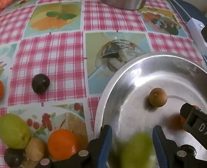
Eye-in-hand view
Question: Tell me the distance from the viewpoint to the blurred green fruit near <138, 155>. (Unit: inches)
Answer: 4.0in

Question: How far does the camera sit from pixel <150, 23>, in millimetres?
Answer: 260mm

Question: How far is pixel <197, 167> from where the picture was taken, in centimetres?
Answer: 4.8cm

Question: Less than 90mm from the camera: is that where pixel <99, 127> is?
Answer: Nope

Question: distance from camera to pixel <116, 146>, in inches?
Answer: 5.6in

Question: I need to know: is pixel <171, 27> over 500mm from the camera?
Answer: Nope

